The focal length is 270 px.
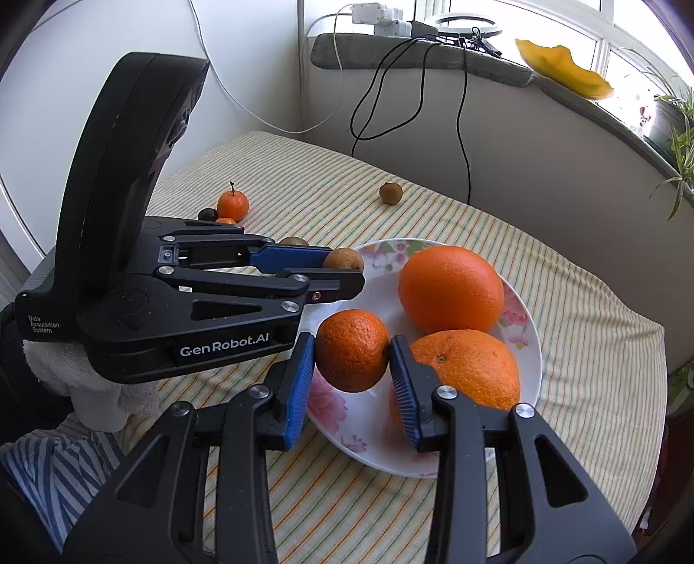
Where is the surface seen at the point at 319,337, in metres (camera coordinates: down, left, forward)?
(0.027, 0.013, 0.113)

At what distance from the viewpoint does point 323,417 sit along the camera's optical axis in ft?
0.421

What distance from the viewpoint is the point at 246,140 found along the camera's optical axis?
42.2 cm

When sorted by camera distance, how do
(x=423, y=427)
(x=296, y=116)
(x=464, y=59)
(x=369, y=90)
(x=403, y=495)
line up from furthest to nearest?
(x=296, y=116), (x=369, y=90), (x=464, y=59), (x=403, y=495), (x=423, y=427)

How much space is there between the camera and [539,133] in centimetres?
28.1

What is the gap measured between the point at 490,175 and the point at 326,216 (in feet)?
0.975

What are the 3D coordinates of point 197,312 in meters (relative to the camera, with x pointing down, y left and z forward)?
(0.013, 0.052, 0.082)

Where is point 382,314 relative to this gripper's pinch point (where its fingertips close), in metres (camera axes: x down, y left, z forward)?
(-0.006, -0.025, 0.072)

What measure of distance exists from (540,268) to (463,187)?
9.46 inches

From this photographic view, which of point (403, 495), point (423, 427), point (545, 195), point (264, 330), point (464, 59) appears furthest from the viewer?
point (545, 195)

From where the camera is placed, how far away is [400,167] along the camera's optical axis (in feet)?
1.565

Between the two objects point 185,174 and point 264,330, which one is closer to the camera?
point 264,330

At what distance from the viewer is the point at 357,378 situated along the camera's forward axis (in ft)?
0.344

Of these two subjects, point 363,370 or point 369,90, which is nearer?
point 363,370

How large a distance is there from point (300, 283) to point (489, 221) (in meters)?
0.262

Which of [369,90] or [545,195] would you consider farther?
[369,90]

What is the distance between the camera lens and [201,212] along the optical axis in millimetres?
264

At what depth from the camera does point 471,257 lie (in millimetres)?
160

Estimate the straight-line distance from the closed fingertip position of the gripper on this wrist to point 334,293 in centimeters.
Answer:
2.9

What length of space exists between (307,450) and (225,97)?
0.532m

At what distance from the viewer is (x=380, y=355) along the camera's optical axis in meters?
0.108

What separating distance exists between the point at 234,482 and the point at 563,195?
0.486m

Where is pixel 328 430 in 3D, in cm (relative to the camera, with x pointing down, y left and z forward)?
(8.1, 1.0, 12.2)

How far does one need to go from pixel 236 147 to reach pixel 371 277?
37.2cm

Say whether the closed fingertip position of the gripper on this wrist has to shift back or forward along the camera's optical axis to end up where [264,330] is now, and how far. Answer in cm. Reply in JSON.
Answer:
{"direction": "back", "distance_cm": 4.1}

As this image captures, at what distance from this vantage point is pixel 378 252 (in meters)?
0.211

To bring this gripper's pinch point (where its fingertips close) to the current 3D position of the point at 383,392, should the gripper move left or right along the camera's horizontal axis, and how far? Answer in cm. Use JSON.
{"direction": "right", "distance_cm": 2.2}
